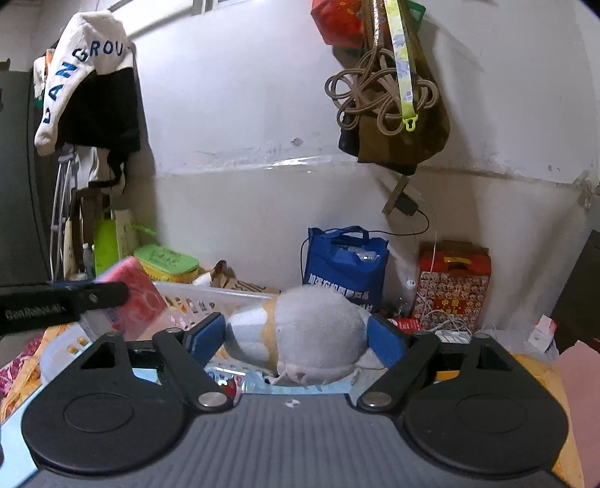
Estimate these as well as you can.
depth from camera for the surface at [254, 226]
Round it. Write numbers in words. ninety-eight centimetres
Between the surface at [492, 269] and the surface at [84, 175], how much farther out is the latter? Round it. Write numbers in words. thirty-four centimetres
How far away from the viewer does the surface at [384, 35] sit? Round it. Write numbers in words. forty-eight centimetres
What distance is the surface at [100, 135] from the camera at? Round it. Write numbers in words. seventy-six centimetres
